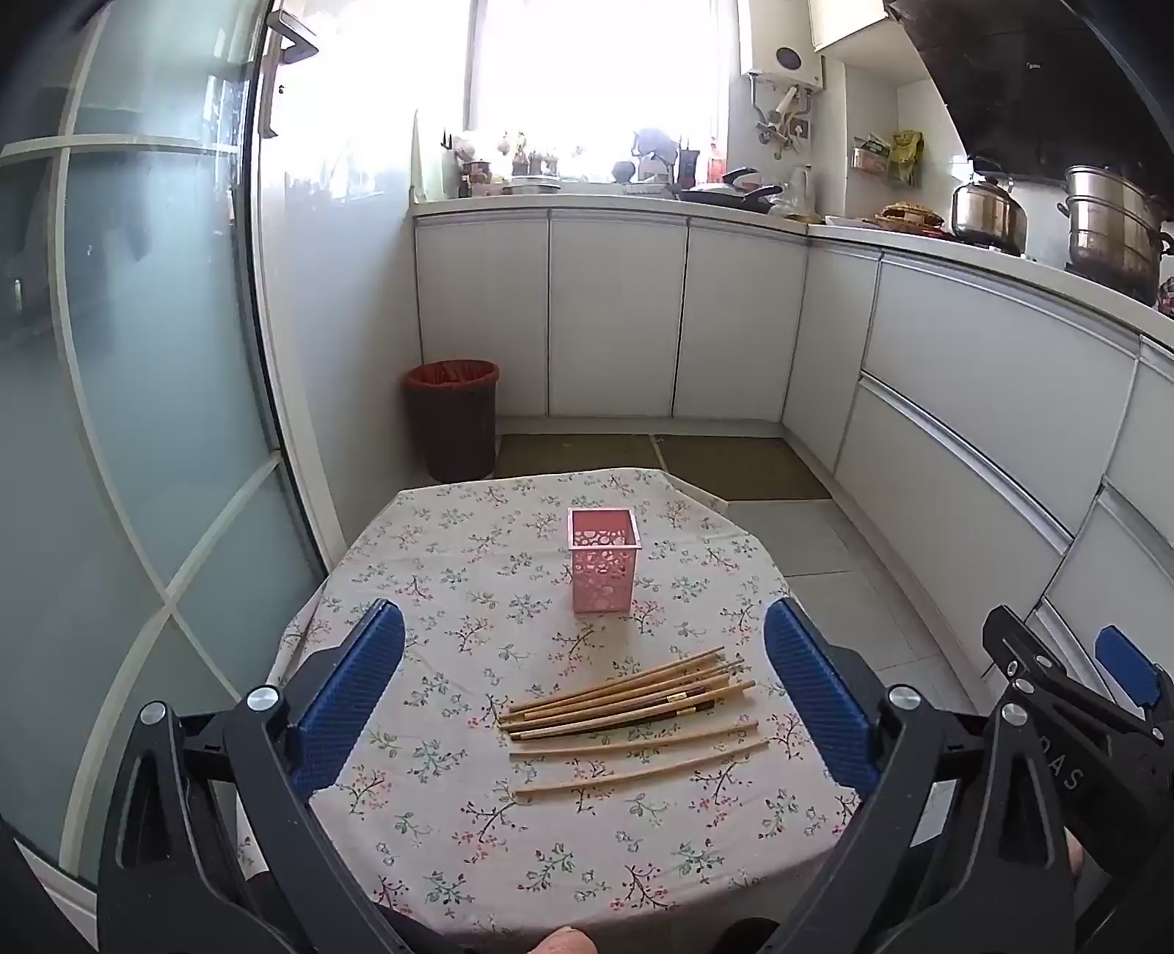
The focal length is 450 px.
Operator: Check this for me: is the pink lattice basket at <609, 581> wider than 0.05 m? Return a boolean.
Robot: true
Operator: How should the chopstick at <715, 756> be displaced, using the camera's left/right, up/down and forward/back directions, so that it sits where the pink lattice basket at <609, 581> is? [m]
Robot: left 0.095, up 0.144, forward 0.141
